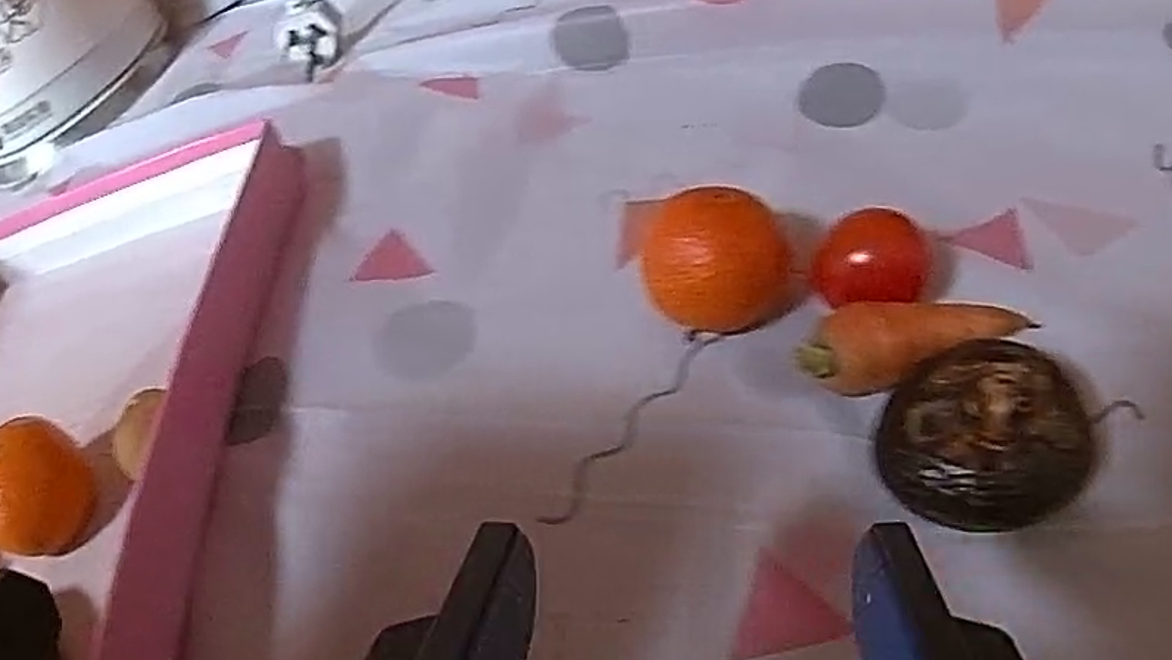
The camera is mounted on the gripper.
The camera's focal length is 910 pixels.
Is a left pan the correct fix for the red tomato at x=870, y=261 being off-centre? No
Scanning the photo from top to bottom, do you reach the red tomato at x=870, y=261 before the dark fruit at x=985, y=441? Yes
